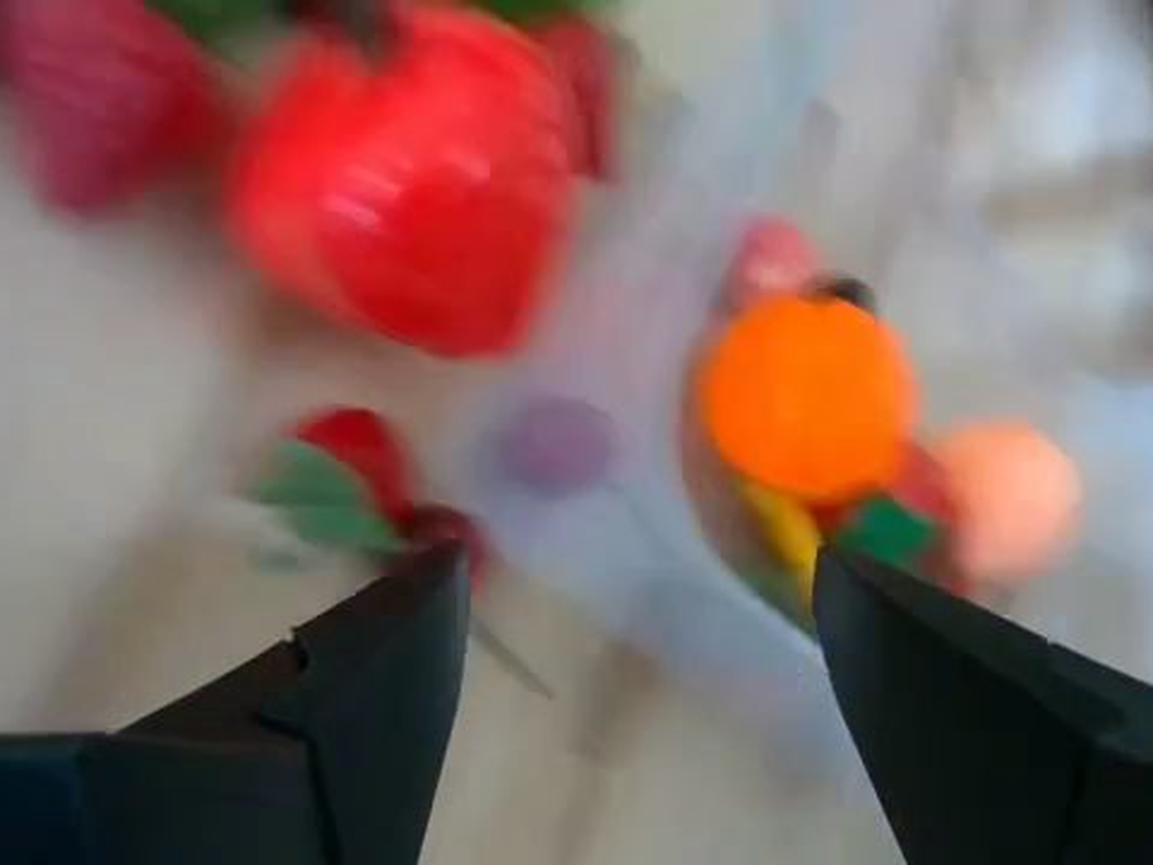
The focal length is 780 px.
[request] Would sliding the orange ball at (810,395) a little rightward in the image bring it nearer to the strawberry at (99,68)?
[reply] no
[request] If the picture were mirrored horizontally, on which side of the orange ball would the strawberry at (99,68) show up, right or left?
[reply] right
[request] With depth measured from the camera, does `depth(the orange ball) < depth(the strawberry at (99,68))` hold?
[reply] no
[request] In 'the strawberry at (99,68) is ___ the camera than the orange ball', which phrase, closer to or farther from, would make the sentence right?
[reply] closer to
